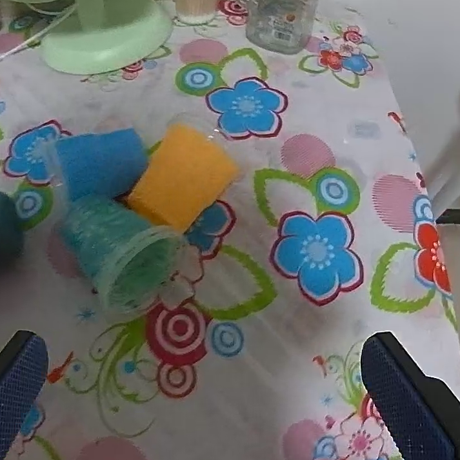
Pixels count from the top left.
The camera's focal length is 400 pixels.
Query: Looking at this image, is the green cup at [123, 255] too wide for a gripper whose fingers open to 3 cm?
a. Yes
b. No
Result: a
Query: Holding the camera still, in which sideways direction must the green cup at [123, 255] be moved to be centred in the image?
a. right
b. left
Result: a
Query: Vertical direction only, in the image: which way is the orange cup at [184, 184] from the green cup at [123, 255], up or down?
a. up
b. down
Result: a
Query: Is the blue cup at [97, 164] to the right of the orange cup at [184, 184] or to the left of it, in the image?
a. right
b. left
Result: b
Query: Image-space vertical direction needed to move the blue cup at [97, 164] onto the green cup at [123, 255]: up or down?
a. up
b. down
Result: b
